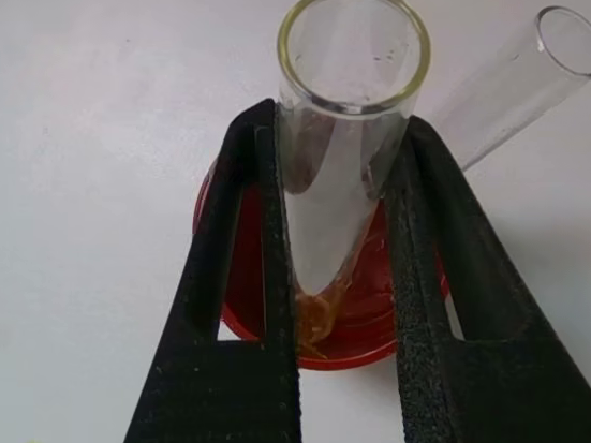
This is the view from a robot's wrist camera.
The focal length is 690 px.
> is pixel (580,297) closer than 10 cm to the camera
Nope.
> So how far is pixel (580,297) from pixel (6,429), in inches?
10.1 in.
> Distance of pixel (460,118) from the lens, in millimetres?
177 mm.
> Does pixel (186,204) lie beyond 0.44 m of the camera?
Nope.
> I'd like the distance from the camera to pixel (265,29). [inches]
12.5 in.
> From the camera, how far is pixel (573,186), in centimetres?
29.5 cm.
